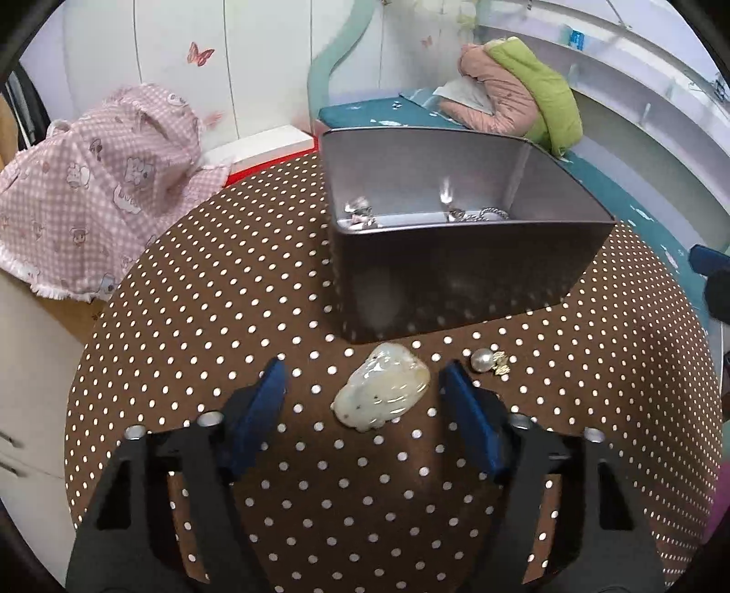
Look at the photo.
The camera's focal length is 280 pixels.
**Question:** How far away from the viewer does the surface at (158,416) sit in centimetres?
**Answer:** That's 10 centimeters.

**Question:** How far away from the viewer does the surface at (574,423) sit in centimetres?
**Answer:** That's 10 centimeters.

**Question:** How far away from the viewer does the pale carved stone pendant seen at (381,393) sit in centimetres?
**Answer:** That's 11 centimeters.

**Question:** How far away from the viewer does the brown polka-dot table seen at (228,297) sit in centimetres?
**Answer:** That's 15 centimeters.

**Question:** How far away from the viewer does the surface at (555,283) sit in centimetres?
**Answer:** That's 13 centimeters.

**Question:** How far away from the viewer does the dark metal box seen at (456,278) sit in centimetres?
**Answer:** That's 11 centimeters.

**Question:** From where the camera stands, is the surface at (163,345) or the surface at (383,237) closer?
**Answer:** The surface at (383,237) is nearer.

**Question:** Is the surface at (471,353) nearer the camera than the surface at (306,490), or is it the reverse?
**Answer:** the surface at (306,490)

